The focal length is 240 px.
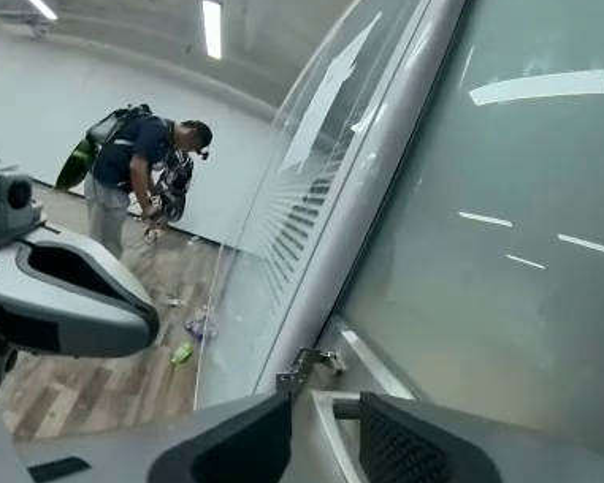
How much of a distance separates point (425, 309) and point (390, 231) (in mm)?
103

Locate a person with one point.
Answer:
(138, 173)

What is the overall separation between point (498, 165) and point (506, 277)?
96 mm

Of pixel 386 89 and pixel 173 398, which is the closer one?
pixel 386 89

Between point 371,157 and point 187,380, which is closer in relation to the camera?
point 371,157

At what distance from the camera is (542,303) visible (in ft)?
0.32

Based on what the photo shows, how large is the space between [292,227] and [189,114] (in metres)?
4.48

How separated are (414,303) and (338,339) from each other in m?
0.10

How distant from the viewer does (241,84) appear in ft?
12.76

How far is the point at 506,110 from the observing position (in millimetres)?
161

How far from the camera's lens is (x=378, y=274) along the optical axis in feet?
0.82

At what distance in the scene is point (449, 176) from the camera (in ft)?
0.67

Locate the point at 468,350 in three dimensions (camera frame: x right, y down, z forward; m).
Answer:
(0.114, 0.072, 0.130)

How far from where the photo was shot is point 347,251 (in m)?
0.28

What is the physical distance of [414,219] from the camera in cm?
22.9

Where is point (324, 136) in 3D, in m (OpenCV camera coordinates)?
(0.046, -0.230, 0.510)

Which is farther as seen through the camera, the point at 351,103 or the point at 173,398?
the point at 173,398

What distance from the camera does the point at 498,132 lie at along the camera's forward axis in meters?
0.17
